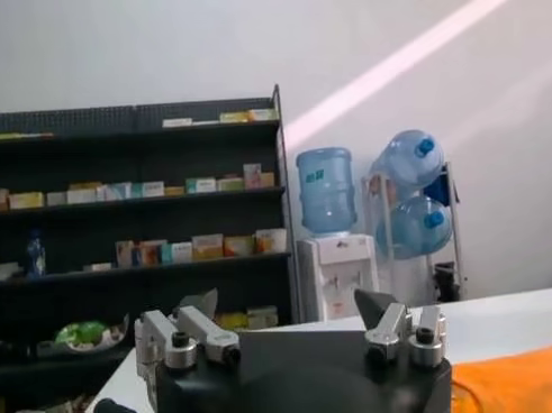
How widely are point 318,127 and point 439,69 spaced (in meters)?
0.789

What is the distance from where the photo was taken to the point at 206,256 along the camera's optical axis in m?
1.814

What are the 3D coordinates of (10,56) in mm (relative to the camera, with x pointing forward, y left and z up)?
(1874, 1361, 768)

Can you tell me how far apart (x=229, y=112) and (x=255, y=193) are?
0.482 metres

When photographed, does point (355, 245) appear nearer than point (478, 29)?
Yes

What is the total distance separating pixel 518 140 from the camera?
7.153 ft

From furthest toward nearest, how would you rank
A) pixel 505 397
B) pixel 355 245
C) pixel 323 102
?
pixel 323 102
pixel 355 245
pixel 505 397

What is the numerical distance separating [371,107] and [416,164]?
552 mm

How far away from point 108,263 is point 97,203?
0.327 metres

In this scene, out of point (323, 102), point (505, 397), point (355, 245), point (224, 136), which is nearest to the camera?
point (505, 397)

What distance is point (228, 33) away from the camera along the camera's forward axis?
6.571 ft

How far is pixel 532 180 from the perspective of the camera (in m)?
2.182

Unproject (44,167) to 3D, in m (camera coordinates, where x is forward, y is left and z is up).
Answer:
(1.835, 1.164, 0.194)

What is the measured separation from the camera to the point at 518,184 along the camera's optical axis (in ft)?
7.120

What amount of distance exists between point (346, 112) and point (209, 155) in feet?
2.592

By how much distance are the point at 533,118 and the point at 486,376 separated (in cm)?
233.5

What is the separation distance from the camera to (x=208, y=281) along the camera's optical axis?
6.159 ft

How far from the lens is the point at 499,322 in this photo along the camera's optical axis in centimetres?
59.5

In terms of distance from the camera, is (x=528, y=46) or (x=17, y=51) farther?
(x=528, y=46)

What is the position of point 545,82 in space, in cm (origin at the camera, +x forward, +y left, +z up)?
(221.4, -159.8, 73.4)

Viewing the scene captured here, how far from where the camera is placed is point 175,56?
196.6cm

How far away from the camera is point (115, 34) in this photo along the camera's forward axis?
6.350ft

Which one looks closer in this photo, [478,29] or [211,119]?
[211,119]
